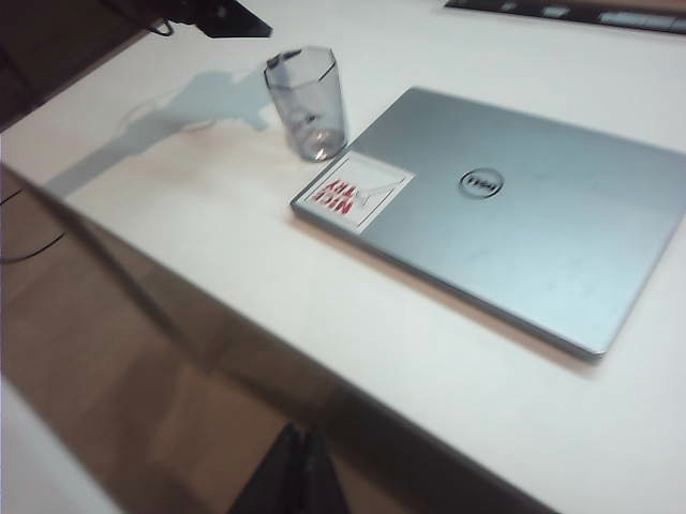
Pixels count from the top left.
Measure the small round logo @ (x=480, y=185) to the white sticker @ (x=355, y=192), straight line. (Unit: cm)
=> 12.5
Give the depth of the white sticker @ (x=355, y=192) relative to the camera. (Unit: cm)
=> 50.2
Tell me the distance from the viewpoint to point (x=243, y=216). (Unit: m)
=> 0.545
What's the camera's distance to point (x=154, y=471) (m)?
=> 1.219
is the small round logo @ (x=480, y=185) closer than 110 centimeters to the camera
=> yes
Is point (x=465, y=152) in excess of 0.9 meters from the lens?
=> no
